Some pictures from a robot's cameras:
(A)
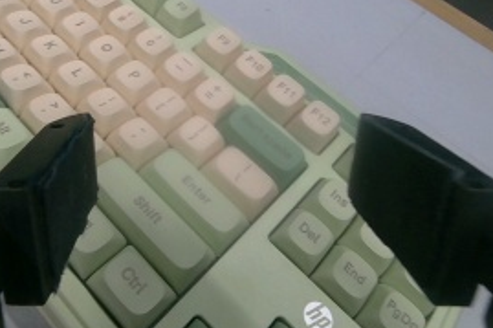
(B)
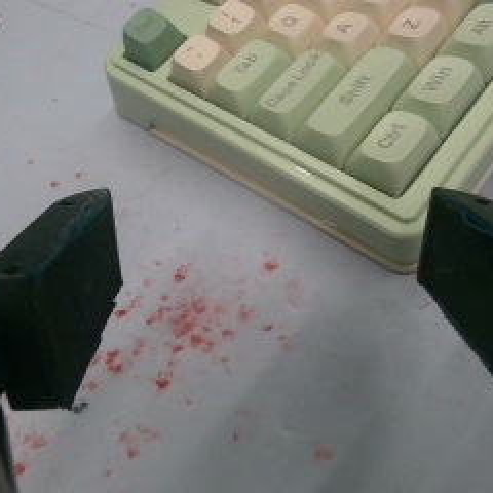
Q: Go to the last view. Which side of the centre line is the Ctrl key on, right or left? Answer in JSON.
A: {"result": "right"}
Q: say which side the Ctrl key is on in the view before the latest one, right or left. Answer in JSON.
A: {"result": "left"}
